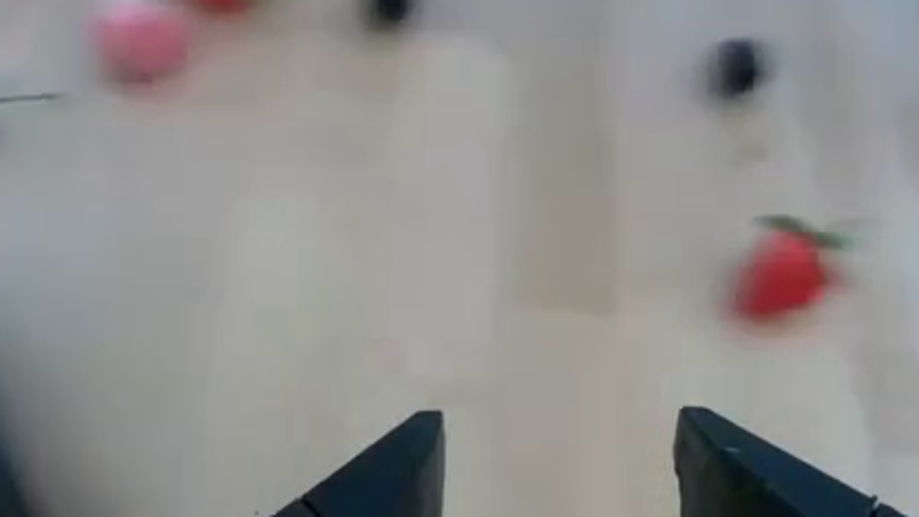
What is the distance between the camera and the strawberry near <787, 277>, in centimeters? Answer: Maybe 26.4 centimeters.
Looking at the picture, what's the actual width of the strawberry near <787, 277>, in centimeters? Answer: I'd say 2.9 centimeters.
